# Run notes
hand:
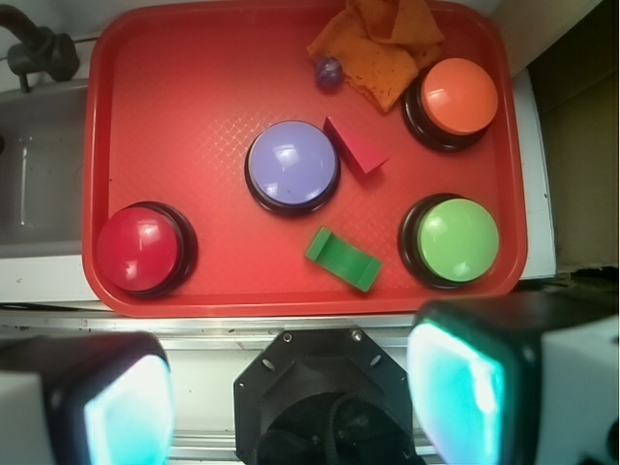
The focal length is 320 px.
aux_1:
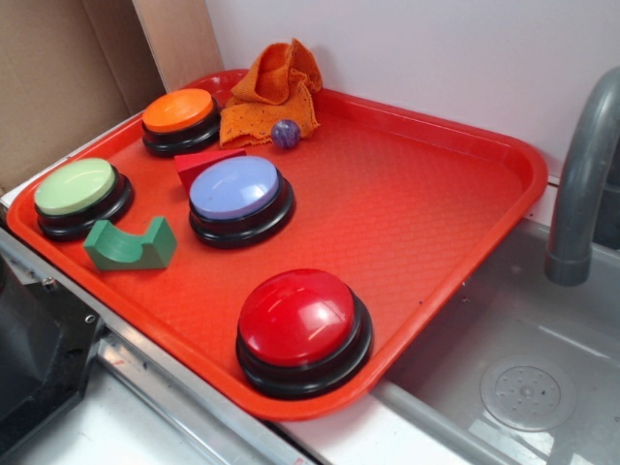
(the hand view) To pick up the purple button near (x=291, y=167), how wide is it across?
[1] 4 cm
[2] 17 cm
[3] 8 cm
[3] 8 cm
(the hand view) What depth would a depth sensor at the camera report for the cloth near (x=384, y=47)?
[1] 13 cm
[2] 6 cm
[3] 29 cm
[3] 29 cm
